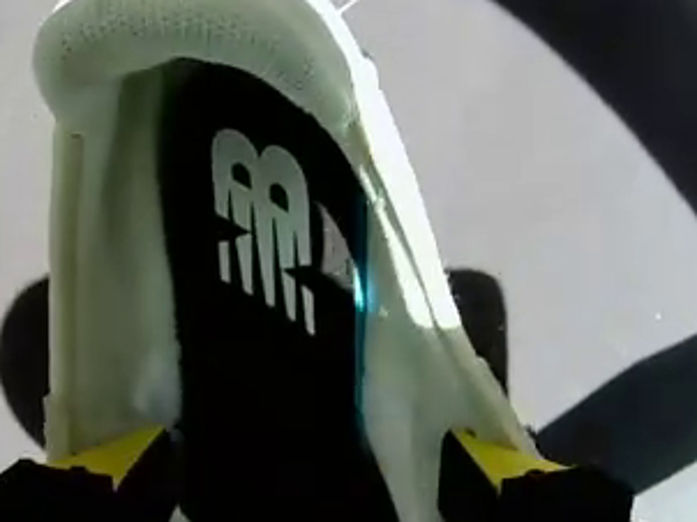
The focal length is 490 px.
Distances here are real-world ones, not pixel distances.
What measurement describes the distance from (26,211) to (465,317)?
7.13 inches

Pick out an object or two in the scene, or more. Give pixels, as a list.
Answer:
- black insole (280, 352)

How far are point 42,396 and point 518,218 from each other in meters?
0.216

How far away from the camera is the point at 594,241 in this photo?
19.3 cm

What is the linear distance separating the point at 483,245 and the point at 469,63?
71 millimetres

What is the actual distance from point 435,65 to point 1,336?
21.1 cm

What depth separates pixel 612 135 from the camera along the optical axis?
184mm

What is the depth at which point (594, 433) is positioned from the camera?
0.710 ft

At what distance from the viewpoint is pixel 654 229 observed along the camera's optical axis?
196 mm

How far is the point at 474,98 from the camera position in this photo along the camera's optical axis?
0.174 metres

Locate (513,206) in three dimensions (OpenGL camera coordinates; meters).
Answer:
(0.065, 0.021, -0.185)

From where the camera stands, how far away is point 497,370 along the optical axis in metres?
0.200

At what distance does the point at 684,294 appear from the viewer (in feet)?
0.678

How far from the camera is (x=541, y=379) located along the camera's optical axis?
0.204 metres

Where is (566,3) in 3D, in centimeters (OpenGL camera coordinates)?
(9.3, 10.6, -16.9)

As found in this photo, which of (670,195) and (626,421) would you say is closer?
(670,195)

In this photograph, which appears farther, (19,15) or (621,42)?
(621,42)
